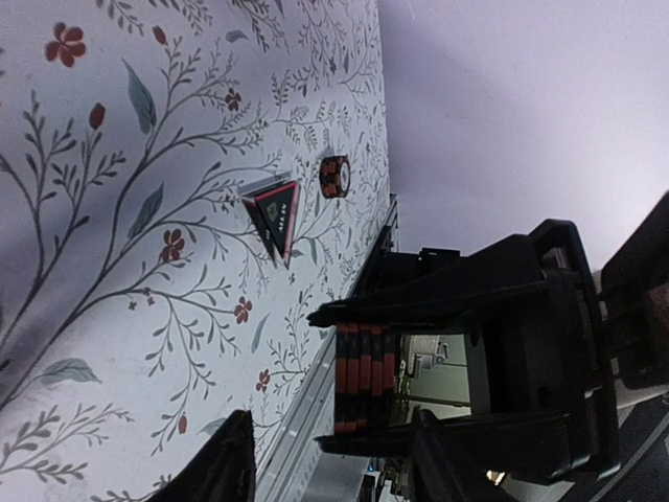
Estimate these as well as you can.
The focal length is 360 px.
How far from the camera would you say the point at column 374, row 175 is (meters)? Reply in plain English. Seen from the camera, the point at column 374, row 175 lies at a depth of 0.519 m.
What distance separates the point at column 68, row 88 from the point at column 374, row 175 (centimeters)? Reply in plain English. The point at column 68, row 88 and the point at column 374, row 175 sit about 45.9 cm from each other.
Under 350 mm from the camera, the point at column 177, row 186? Yes.
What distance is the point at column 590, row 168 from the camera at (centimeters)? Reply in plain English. Relative to the camera, the point at column 590, row 168 sits at a depth of 54.9 cm.
